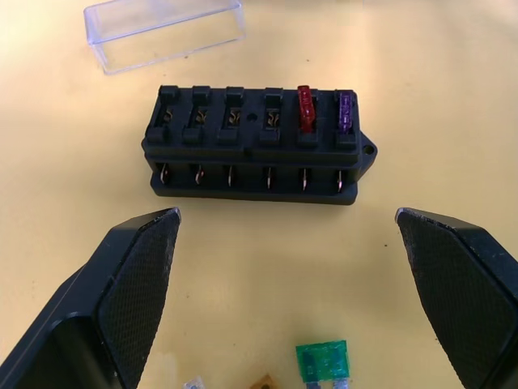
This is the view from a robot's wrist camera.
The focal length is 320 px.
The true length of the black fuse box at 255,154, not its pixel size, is ten centimetres.
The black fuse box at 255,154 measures five centimetres across.
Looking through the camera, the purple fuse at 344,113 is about twelve centimetres away.
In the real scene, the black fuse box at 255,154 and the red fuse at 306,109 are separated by three centimetres, point to point.
